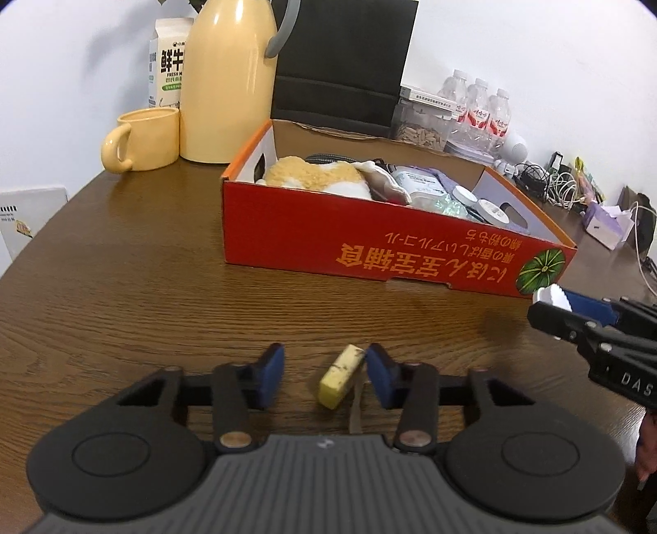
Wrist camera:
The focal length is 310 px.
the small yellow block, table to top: 0.9 inches
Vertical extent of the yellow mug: 3.0 inches
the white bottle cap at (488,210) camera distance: 11.0 inches
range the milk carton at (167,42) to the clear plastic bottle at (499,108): 27.7 inches
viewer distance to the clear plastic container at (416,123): 20.2 inches
